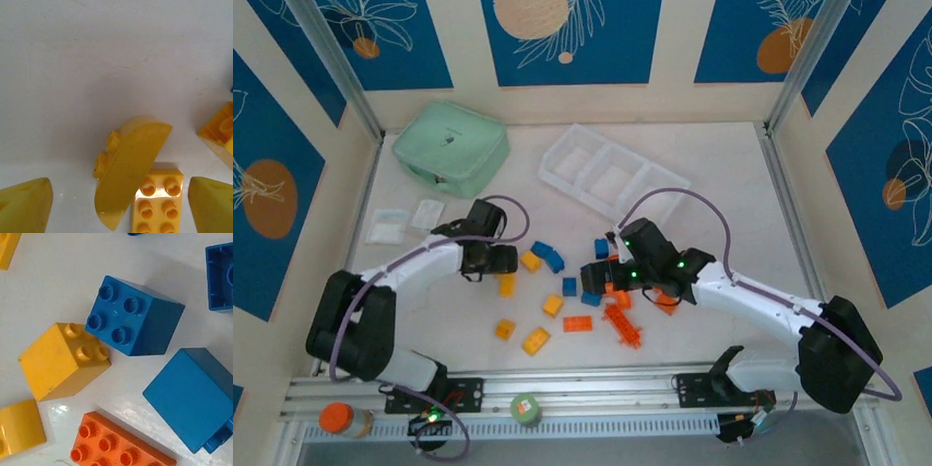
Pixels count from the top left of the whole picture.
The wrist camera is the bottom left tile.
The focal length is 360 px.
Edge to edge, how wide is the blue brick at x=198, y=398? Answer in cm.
5 cm.

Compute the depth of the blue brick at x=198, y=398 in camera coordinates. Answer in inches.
6 in.

